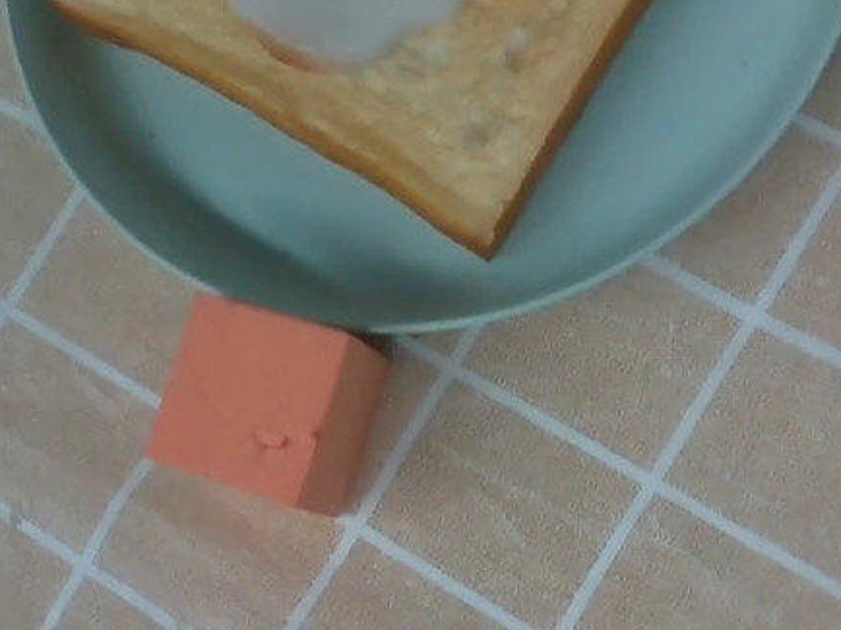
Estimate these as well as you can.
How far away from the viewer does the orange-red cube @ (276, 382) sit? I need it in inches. 13.6 in
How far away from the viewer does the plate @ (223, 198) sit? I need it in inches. 15.3 in
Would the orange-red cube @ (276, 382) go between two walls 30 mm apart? no
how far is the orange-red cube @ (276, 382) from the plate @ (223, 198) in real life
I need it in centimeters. 6.2 cm
